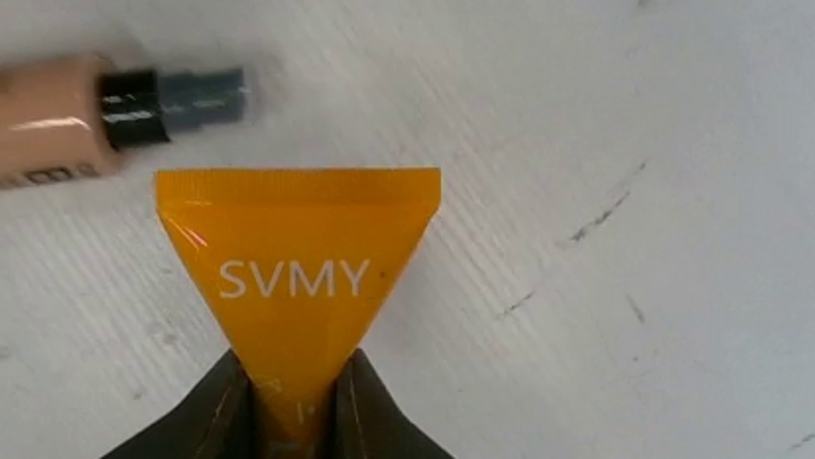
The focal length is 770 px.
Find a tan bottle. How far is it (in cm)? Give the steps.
Location: (52, 119)
Endpoints: (72, 57), (89, 176)
Apparent size = √((89 − 72)² + (176 − 57)²) = 120 px
Real size ≈ 3.3 cm
Depth = focal length × real size / apparent size = 770 × 3.3 / 120 = 21.2 cm
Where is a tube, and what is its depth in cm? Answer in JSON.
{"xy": [294, 255], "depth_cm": 11.2}
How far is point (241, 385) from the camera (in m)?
0.123
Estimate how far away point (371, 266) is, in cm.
11.4
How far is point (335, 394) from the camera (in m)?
0.122
